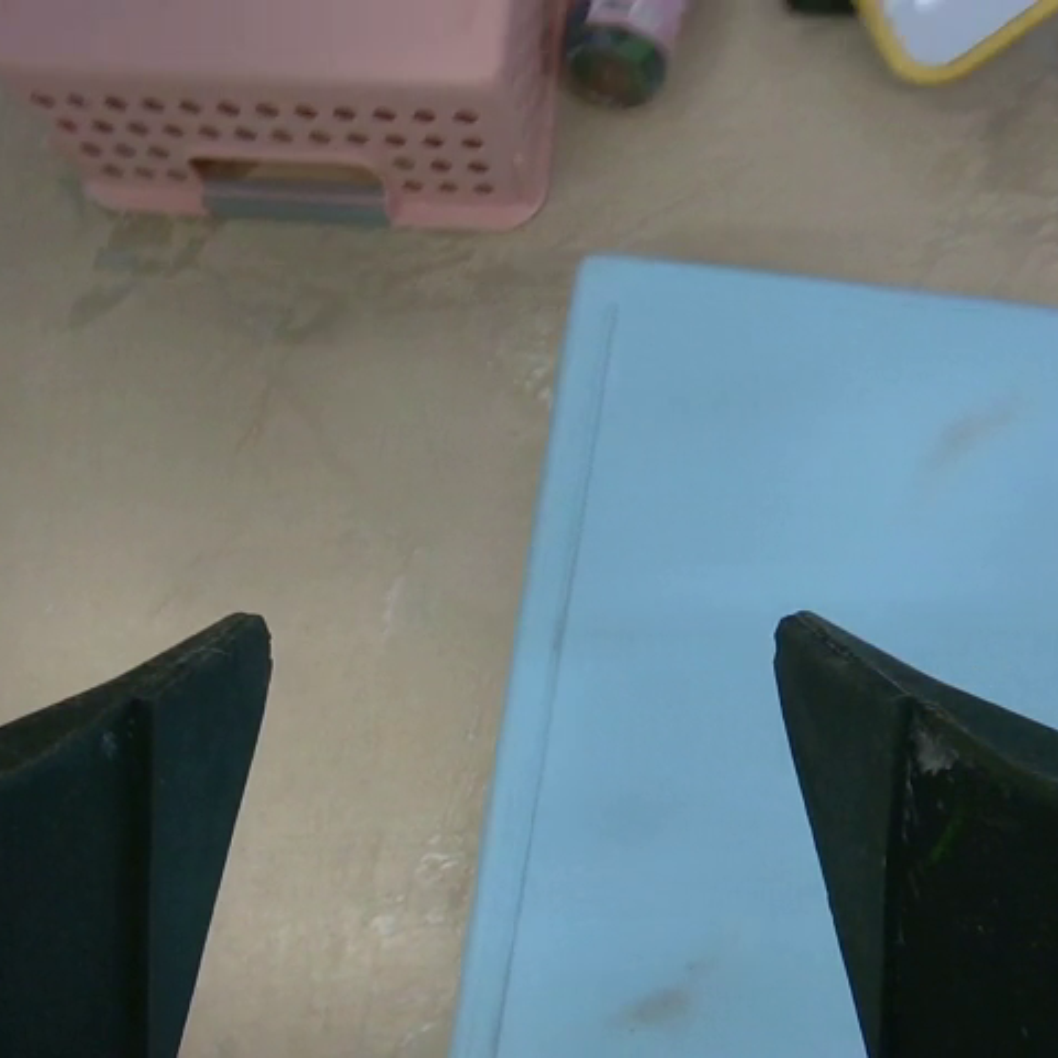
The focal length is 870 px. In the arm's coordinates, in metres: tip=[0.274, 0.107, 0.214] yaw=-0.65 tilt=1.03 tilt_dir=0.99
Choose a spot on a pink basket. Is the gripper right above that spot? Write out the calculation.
Pink basket: pixel (378, 111)
Spot straight below the gripper: (566, 643)
Gap right in the image ≈ -0.066 m
Gap up in the image ≈ 0.187 m
Image right, in the arm's axes = (cos(yaw), sin(yaw)) = (cos(-0.65), sin(-0.65)) = (0.796, -0.605)
Image up, in the arm's axes = (-sin(yaw), cos(yaw)) = (0.605, 0.796)
Move = gap right × image right + gap up × image up = -0.066 × (0.796, -0.605) + 0.187 × (0.605, 0.796) = (0.061, 0.189) m
New position = tip + move = (0.274, 0.107) + (0.061, 0.189) = (0.335, 0.296) m
Length of the move = √(0.061² + 0.189²) = 0.199 m
Lined up (within 0.02 m)? 0.199 ≥ 0.02, so no
